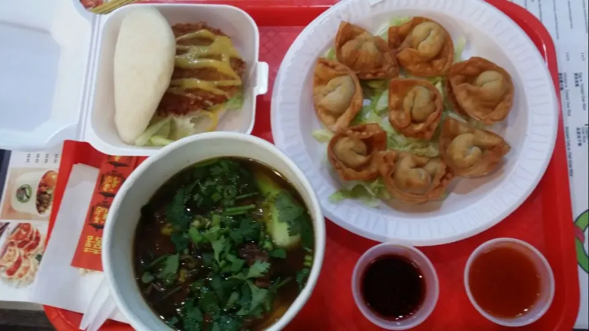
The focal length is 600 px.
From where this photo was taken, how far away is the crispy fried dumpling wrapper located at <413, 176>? approximately 19 in
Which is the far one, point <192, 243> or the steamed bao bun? the steamed bao bun
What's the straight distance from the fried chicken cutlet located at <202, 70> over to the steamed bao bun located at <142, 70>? approximately 2 in
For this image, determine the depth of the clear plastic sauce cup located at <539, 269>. approximately 18 in
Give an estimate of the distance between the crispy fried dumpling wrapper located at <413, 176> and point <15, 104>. approximately 13 in
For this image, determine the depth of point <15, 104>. approximately 20 in
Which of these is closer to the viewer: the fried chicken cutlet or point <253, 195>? point <253, 195>
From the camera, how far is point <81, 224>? approximately 19 in
